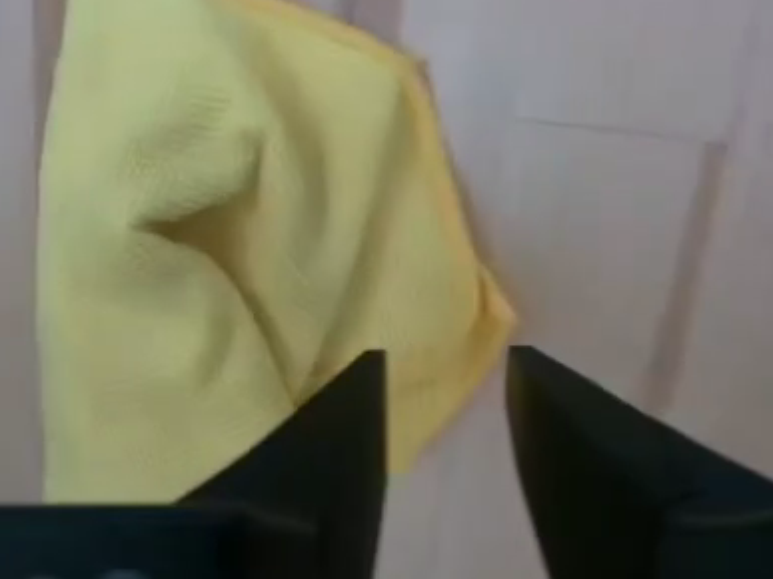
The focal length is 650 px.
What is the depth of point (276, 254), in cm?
15.1
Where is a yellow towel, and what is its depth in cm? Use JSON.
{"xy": [254, 240], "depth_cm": 15.2}
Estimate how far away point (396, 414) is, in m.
0.155
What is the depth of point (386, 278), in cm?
15.0
